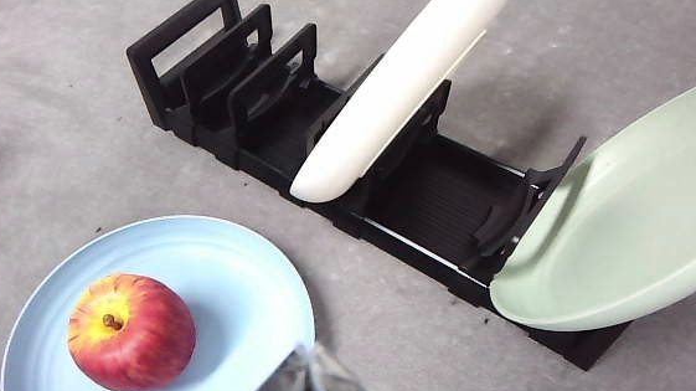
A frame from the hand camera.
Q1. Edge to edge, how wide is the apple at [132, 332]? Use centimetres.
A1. 7.4 centimetres

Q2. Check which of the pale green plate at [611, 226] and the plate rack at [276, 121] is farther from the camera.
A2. The plate rack

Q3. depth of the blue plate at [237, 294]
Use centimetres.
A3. 39.6 centimetres

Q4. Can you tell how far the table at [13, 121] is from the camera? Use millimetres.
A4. 517 millimetres

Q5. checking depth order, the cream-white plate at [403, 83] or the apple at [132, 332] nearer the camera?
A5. The cream-white plate

